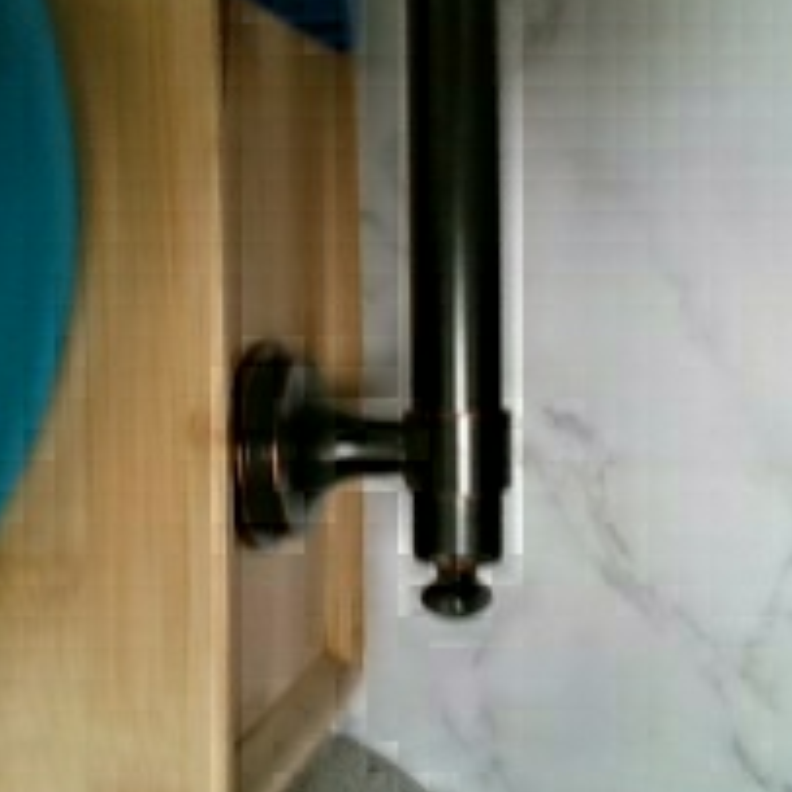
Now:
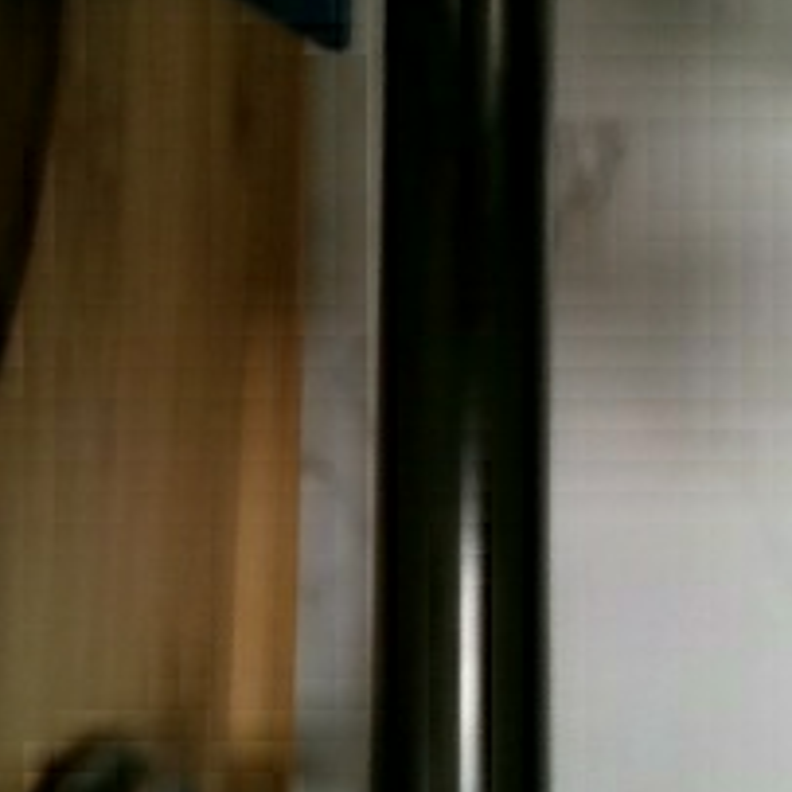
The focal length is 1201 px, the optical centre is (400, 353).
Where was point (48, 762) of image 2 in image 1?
[250, 346]
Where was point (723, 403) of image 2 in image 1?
[625, 164]
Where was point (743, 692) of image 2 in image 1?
[633, 341]
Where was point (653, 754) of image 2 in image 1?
[579, 380]
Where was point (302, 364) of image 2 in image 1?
[357, 148]
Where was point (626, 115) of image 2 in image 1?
out of view
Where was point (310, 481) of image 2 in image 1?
[364, 225]
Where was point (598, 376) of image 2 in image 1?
[547, 149]
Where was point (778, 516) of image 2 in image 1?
[657, 234]
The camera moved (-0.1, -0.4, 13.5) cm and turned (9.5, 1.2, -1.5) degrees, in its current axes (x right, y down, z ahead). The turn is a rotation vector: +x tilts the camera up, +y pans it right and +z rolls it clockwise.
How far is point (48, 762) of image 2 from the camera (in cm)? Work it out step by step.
In image 1: (250, 346)
Lens distortion: small
Corrected for the turn = (250, 346) rotated by (-9.5, -1.2, 1.5) degrees = (220, 543)
Shift in y = 543 - 762 = -219 px
Pixels from centre = 543 - 353 = 190 px
Depth = (focal length * move down - pixels from centre * move ahead) / shift = (1201 * (-0.4) - 190 * 13.5) / (-219) = (-480.4 - 2565) / (-219) = -3045.4 / (-219) = 13.9 cm
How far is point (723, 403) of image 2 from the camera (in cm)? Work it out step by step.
In image 1: (625, 164)
Lens distortion: small
Corrected for the turn = (625, 164) rotated by (-9.5, -1.2, 1.5) degrees = (599, 370)
Shift in x = 599 - 723 = -124 px
Pixels from centre = 599 - 400 = 199 px
Depth = (focal length * move right - pixels from centre * move ahead) / shift = (1201 * (-0.1) - 199 * 13.5) / (-124) = (-120.1 - 2686.5) / (-124) = -2806.6 / (-124) = 22.6 cm
